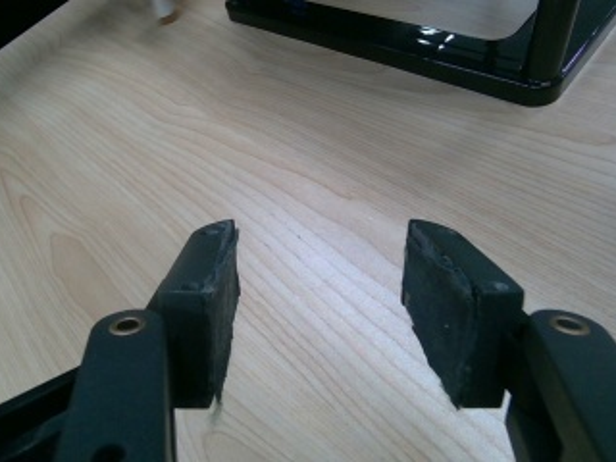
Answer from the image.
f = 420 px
The spot at x=333, y=332 and the spot at x=322, y=51 differ in depth, and the closer of them is the spot at x=333, y=332.
The spot at x=316, y=228 lies at roughly 21.8 cm from the camera.
From the viewpoint of this photo, the spot at x=368, y=243 is 20.6 cm away.
Relative to the spot at x=308, y=231, the spot at x=10, y=85 is further back by 17.6 cm.
The distance from the spot at x=368, y=243 to the spot at x=316, y=228 is 2.9 cm.
The camera's distance to the spot at x=226, y=70 comes out to 31.6 cm.
